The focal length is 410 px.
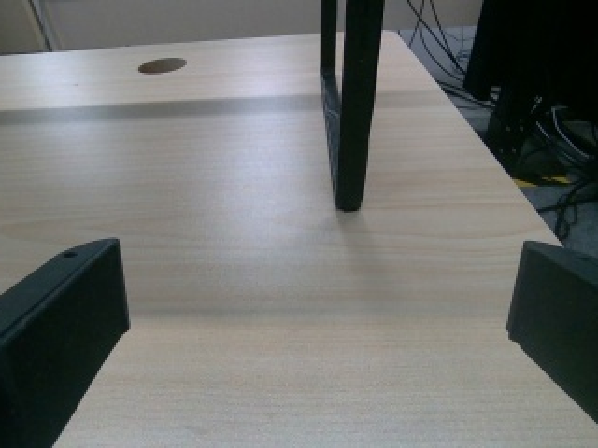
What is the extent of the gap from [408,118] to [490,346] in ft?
0.39

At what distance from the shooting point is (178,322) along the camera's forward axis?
0.10m

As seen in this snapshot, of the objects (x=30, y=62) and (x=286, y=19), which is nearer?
(x=30, y=62)

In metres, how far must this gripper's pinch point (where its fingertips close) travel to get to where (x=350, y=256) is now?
0.01

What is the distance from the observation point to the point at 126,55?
0.28 metres

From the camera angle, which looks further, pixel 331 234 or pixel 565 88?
pixel 565 88

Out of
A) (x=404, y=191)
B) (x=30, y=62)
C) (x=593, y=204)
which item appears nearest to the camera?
(x=404, y=191)

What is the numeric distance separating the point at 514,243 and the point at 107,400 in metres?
0.11

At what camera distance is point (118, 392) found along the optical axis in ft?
0.28

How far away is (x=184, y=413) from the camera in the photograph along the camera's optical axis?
0.267 ft

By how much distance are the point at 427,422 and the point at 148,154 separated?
5.55 inches

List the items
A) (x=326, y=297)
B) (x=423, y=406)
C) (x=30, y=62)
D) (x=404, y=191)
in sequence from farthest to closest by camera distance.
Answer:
(x=30, y=62)
(x=404, y=191)
(x=326, y=297)
(x=423, y=406)

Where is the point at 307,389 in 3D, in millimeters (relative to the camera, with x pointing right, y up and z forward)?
(2, -35, 85)

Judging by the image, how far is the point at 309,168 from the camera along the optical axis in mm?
153

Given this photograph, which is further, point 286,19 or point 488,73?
point 286,19

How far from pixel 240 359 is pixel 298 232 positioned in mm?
45

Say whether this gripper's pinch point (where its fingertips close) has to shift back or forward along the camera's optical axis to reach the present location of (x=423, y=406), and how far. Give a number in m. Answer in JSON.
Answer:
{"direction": "back", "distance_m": 0.030}

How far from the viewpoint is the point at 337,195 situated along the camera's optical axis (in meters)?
0.13

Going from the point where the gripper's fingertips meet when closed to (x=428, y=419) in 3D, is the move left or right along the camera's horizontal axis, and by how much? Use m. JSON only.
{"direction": "right", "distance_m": 0.022}

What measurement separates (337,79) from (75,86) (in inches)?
6.05

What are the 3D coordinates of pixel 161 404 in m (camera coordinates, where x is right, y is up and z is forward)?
(-0.029, -0.038, 0.083)

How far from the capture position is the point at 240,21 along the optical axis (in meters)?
1.14

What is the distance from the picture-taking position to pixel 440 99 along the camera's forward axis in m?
0.20

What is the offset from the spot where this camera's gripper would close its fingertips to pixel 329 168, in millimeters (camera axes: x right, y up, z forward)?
(8, 27, 40)

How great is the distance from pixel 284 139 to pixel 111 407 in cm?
12.1

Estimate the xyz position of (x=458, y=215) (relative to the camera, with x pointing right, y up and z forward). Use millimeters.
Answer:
(50, 3, 129)

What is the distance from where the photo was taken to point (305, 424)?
8.0cm
